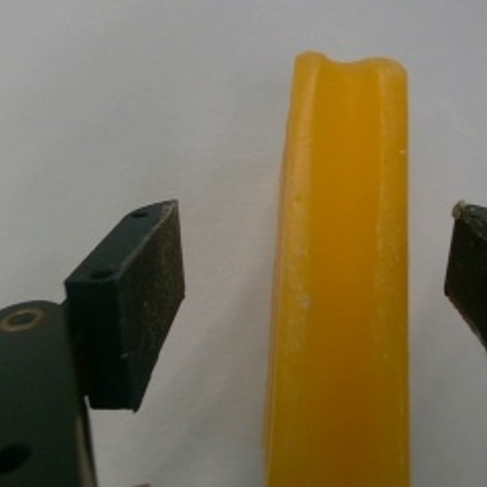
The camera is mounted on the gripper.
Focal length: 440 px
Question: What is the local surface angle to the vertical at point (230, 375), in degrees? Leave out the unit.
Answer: 90

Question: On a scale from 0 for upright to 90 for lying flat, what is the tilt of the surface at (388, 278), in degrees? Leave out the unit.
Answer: 86

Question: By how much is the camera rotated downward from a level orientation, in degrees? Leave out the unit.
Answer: 78

